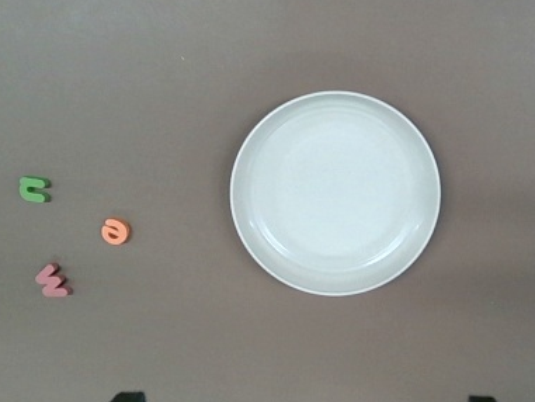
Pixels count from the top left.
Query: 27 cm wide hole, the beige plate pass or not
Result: Yes
